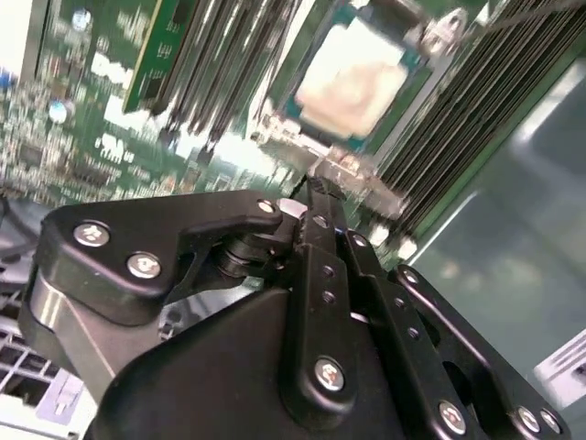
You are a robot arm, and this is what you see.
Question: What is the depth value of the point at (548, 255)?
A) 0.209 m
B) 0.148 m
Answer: B) 0.148 m

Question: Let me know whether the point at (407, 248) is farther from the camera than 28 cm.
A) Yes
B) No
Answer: B) No

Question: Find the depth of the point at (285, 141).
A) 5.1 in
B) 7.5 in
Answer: B) 7.5 in

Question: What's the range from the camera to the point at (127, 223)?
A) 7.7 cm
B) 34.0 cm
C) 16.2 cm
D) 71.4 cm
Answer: A) 7.7 cm

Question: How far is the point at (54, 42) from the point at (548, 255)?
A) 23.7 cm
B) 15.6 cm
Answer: A) 23.7 cm

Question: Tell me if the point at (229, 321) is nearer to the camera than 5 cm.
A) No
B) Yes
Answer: A) No

